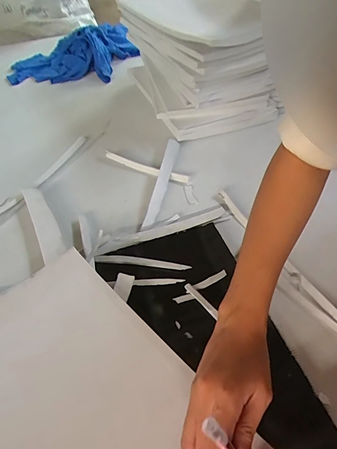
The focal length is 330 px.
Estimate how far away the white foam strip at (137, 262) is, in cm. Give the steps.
Opposite edges: (95, 257), (191, 266)
True span ≈ 13.0 cm
Span in the image = √((191 - 95)² + (266 - 257)²) = 96 px
Distance from the camera = focal length × true span / span in the image = 330 × 13.0 / 96 = 44.7 cm
